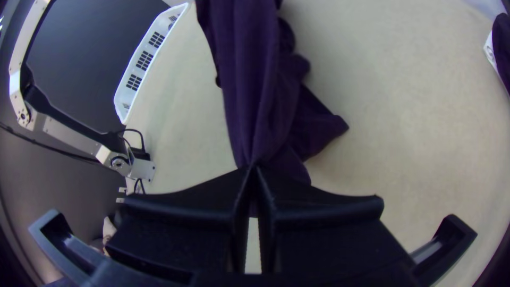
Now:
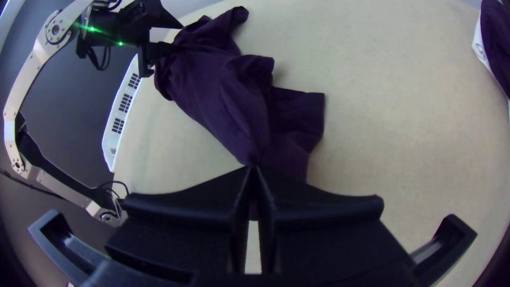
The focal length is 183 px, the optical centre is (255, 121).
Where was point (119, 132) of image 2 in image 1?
[133, 88]
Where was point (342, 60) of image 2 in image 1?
[377, 32]
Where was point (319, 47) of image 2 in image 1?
[358, 19]
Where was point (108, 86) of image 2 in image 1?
[125, 45]
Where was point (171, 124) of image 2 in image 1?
[203, 72]
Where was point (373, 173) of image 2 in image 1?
[400, 126]
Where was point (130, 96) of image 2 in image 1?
[149, 54]
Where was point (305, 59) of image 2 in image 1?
[346, 26]
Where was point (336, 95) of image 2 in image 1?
[371, 58]
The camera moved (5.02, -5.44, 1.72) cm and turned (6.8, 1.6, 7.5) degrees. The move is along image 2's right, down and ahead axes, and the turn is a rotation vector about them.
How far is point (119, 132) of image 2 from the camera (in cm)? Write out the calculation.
Same point in image 1: (133, 88)
Lens distortion: too large to triangulate
Estimated depth ≈ 82.4 cm
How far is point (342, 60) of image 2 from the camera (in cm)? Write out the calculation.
Same point in image 1: (377, 32)
Lens distortion: too large to triangulate
Estimated depth ≈ 22.7 cm
